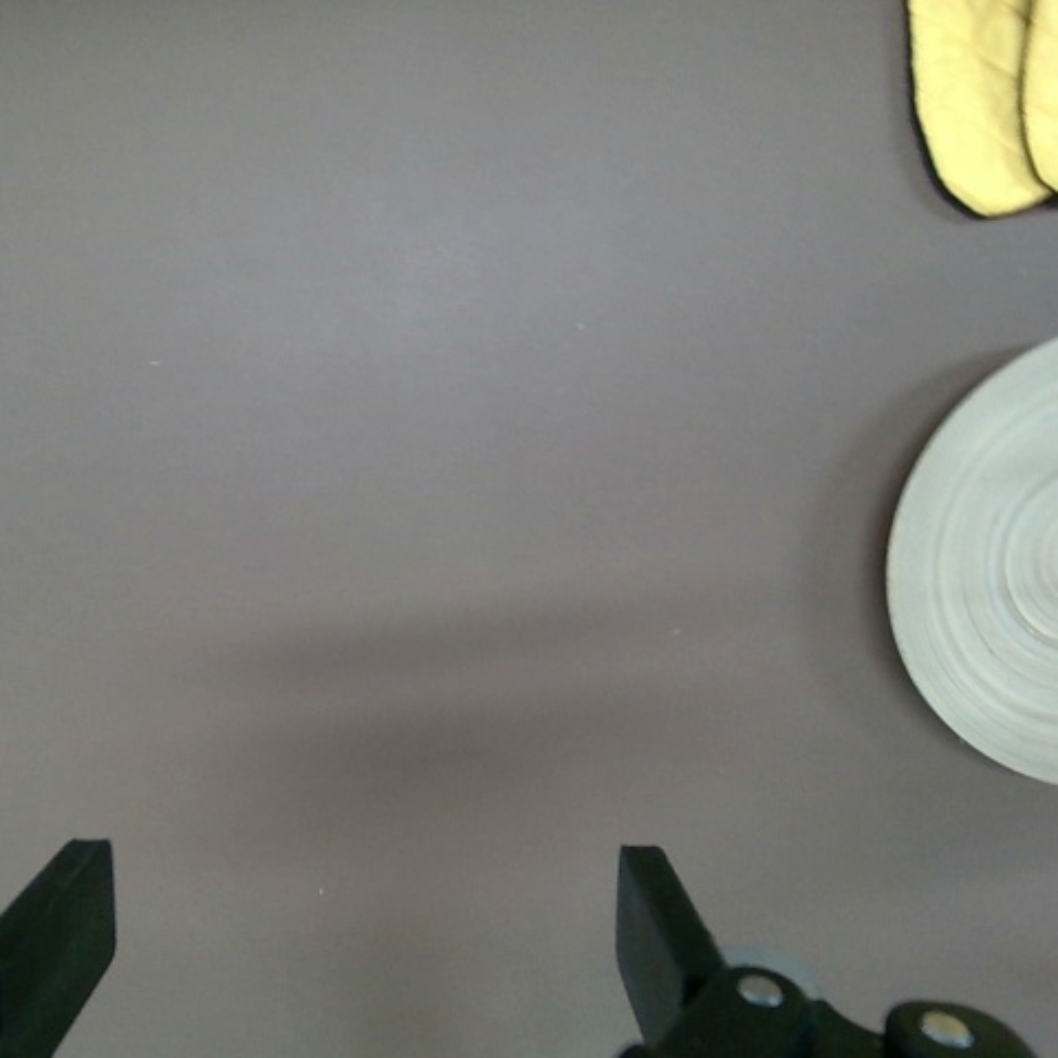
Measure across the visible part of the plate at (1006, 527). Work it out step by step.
Actual span ≈ 25.3 cm
Edge pixels: (1003, 369), (1003, 763)
Apparent span = 763 - 369 = 394 px
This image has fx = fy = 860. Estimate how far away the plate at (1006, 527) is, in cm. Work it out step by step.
Distance from the camera = focal length · actual span / apparent span = 860 · 25.3 / 394 = 55.2 cm
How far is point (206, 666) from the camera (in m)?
0.590
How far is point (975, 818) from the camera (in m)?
0.588
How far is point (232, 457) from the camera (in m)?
0.570
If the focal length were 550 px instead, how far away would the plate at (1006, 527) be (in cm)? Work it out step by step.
Distance from the camera = focal length · actual span / apparent span = 550 · 25.3 / 394 = 35.3 cm
